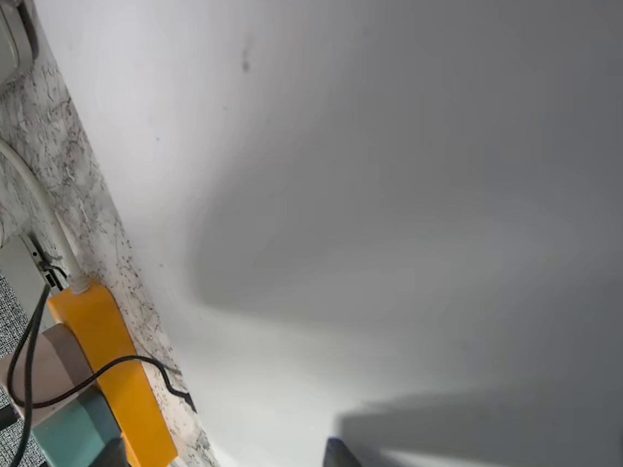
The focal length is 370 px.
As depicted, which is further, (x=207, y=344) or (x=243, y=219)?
(x=207, y=344)

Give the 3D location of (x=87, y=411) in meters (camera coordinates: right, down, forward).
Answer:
(-0.151, 0.113, 0.217)

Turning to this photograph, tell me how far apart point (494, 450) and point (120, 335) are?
22.3cm

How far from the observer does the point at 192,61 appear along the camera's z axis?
72 mm

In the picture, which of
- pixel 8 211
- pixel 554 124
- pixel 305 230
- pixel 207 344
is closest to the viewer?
pixel 554 124

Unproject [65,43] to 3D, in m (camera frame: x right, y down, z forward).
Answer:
(-0.073, -0.053, 0.099)

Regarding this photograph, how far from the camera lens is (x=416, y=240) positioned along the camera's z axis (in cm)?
6.4

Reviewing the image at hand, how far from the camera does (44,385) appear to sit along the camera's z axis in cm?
19.2

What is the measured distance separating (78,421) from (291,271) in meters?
0.226

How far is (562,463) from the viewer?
0.065m

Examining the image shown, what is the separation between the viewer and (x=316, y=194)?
7.1 centimetres

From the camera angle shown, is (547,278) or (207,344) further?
(207,344)

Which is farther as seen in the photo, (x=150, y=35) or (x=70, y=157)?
(x=70, y=157)

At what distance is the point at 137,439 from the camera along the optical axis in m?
0.246

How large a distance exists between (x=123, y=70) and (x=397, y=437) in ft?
0.341

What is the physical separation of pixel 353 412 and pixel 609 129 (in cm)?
6.9

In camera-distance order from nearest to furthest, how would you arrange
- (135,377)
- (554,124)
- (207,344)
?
1. (554,124)
2. (207,344)
3. (135,377)

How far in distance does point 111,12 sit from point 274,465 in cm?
14.0

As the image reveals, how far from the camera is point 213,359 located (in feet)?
0.415

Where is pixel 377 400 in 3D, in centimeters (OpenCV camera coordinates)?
(1.4, 3.4, 8.4)

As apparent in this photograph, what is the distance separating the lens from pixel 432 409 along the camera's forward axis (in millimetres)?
76

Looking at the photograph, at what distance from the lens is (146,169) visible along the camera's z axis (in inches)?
3.97

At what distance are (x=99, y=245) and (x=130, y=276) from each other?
0.030 meters
